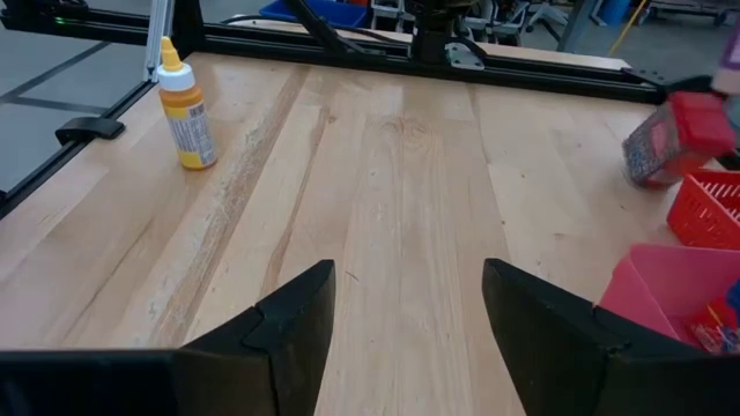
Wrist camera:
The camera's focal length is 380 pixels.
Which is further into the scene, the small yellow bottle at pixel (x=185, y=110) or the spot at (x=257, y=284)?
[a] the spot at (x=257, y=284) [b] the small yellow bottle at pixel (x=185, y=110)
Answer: b
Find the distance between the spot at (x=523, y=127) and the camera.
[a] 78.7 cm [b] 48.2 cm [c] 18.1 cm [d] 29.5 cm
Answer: b
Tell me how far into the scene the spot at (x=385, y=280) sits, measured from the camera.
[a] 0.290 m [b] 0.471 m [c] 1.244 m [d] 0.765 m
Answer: a
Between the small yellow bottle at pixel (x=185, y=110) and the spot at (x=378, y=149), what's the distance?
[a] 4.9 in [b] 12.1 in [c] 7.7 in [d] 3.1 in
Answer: c
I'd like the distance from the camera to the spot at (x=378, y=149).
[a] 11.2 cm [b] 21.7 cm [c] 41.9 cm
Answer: c
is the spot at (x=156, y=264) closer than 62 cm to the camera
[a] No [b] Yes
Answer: b
